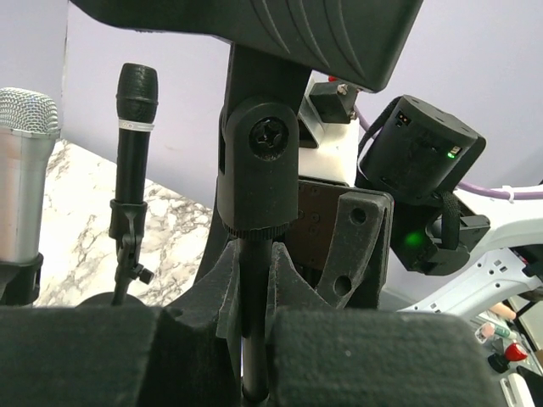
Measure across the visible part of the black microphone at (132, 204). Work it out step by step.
True size ~ 25.3 cm
Edge pixels: (130, 281), (136, 64)
Apparent size = sqrt((136 - 130)**2 + (281 - 64)**2) = 217 px
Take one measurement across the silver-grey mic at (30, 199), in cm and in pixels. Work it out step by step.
True size ~ 15.6 cm
Edge pixels: (30, 91), (30, 261)
Apparent size = 261 - 91 = 170 px
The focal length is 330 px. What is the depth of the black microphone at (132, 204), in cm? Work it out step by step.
Depth = focal length * true size / apparent size = 330 * 25.3 / 217 = 38.5 cm
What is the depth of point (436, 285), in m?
0.824
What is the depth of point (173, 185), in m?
0.809
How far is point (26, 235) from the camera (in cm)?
30.4
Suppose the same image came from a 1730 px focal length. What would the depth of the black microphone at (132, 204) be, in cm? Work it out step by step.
Depth = focal length * true size / apparent size = 1730 * 25.3 / 217 = 201.7 cm
